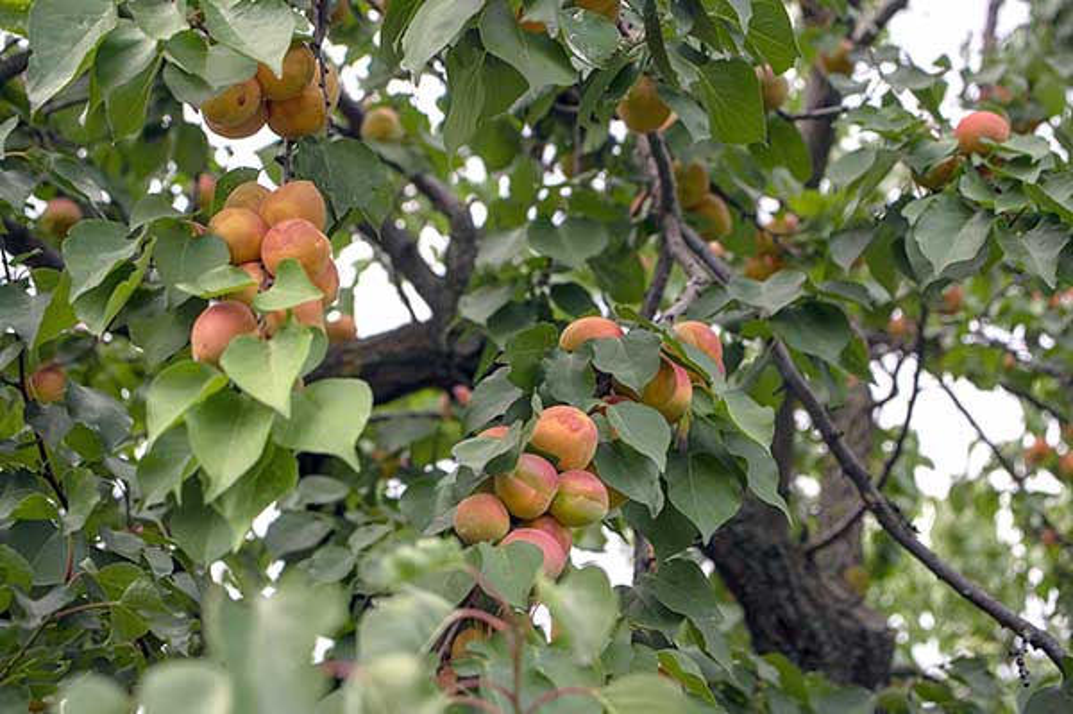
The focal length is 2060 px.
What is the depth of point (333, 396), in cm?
122.7
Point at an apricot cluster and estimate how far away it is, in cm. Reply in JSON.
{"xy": [569, 453], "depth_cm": 139.8}
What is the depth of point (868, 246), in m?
1.965
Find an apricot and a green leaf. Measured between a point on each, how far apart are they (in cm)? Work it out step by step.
Apricot: at (566, 437), depth ≈ 139.9 cm
Green leaf: at (228, 437), depth ≈ 119.6 cm
Gap across the image ≈ 19.9 cm
Depth gap = 139.9 - 119.6 = 20.3 cm
Distance = √(gap across the image² + depth gap²) = √(19.9² + 20.3²) = 28.4 cm
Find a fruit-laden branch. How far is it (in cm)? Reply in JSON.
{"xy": [864, 476], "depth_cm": 188.1}
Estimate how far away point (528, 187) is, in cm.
217.8
